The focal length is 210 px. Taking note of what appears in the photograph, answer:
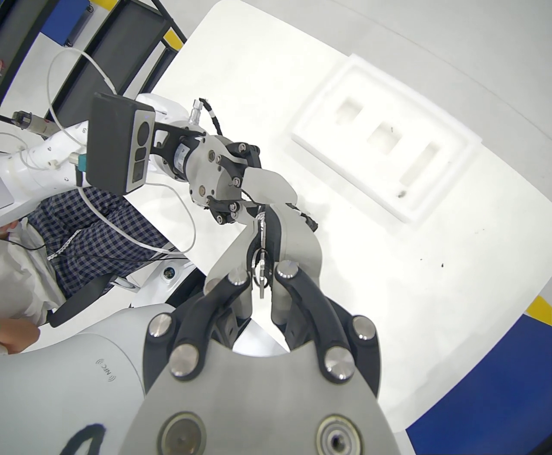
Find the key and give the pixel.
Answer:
(262, 259)

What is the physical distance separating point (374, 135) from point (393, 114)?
0.189ft

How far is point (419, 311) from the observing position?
412mm

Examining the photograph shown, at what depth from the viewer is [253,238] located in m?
0.111

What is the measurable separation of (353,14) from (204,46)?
1.124m

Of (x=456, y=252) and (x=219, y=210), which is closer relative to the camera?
(x=219, y=210)

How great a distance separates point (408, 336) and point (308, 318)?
49.5cm

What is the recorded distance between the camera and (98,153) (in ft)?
0.505

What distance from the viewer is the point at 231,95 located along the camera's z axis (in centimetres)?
49.8

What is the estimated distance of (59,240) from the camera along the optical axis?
0.624 meters

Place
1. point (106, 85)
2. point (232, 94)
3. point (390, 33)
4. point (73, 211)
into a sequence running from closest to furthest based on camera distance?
point (232, 94), point (73, 211), point (106, 85), point (390, 33)

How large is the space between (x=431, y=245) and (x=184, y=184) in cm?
57.9

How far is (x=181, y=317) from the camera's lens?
0.244 ft

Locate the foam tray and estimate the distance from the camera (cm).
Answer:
(384, 142), 40.8 cm

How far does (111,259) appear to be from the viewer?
627mm

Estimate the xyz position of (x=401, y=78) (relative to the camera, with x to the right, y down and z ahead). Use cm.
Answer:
(68.9, -73.4, 101.7)

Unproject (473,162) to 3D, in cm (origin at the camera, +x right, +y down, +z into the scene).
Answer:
(42.0, -11.6, 39.2)

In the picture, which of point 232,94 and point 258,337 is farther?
point 258,337

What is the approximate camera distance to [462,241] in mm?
397
